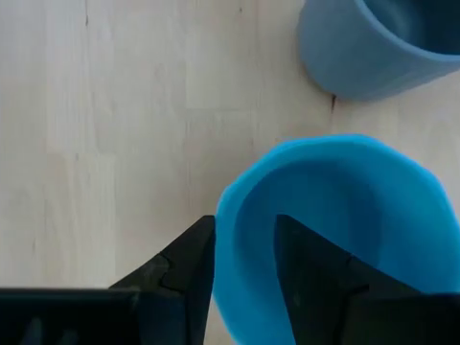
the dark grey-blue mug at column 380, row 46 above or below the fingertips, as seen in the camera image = above
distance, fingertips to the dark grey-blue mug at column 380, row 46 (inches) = 3.5
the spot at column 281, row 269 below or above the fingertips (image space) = below
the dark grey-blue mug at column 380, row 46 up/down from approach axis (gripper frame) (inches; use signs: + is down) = -2.4
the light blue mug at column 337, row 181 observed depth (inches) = 6.2
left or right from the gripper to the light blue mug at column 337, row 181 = right
